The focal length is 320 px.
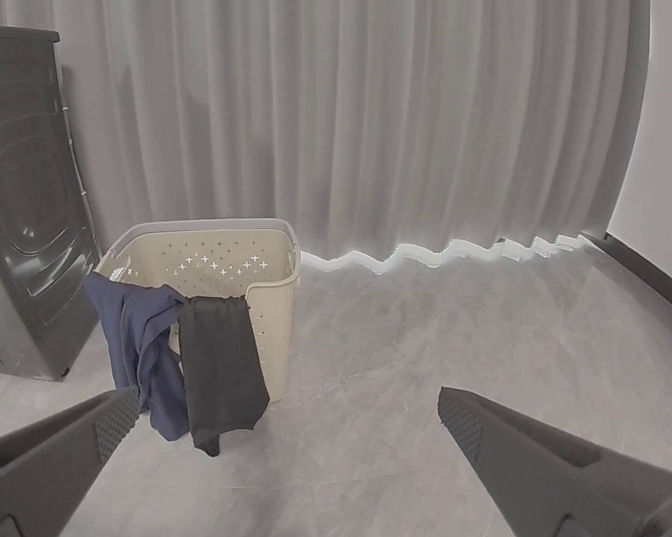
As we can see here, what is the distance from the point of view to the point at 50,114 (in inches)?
21.01

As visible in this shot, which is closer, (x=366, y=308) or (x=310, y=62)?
(x=310, y=62)

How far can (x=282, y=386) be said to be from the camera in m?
0.689

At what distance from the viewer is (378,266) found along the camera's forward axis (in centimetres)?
123.0

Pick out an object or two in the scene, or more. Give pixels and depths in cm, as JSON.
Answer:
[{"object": "black garment", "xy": [219, 363], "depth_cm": 51.8}, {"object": "navy-blue garment", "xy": [136, 337], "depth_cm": 45.6}, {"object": "laundry basket", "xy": [230, 262], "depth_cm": 73.8}]

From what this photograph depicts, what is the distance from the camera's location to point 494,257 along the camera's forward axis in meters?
1.342

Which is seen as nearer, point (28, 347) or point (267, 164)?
point (28, 347)

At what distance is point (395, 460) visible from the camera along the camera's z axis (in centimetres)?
62.0

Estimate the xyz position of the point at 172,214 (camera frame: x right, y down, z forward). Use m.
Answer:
(-0.560, -0.180, 1.003)

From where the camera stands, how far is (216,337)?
19.85 inches

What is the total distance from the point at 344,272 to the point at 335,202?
26.7 centimetres

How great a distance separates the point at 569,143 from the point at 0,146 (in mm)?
1785

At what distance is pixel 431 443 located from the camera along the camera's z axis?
0.655 meters

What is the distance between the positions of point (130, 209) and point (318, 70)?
793 millimetres

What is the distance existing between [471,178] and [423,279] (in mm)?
413

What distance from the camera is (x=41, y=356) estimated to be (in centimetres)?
55.4

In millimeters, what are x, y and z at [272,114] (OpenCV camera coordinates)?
(-175, -448, 855)

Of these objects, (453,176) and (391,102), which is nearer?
(391,102)
